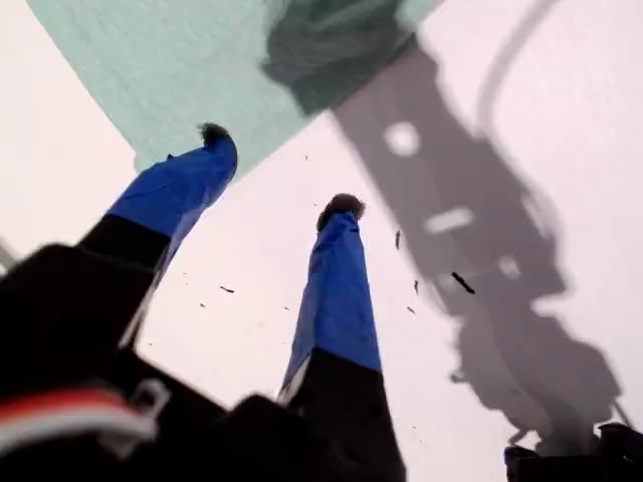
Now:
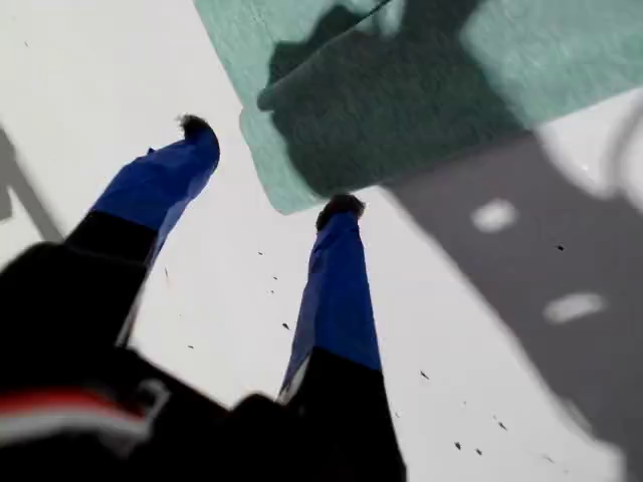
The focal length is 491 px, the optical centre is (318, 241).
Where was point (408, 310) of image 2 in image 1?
[251, 259]
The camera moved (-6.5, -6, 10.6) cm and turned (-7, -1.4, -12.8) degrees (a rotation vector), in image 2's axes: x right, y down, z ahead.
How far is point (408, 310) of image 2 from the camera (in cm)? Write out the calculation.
Same point in image 1: (251, 259)
Lens distortion: small
Corrected for the turn = (251, 259) rotated by (7, 1.4, 12.8) degrees = (267, 185)
Shift in x = 267 − 408 = -141 px
Pixels from centre = 267 − 318 = -51 px
Depth = (focal length × move right − pixels from centre × move ahead) / shift = (491 × (-6.5) − (-51) × 10.6) / (-141) = (-3191.5 − (-540.6)) / (-141) = -2650.9 / (-141) = 18.8 cm
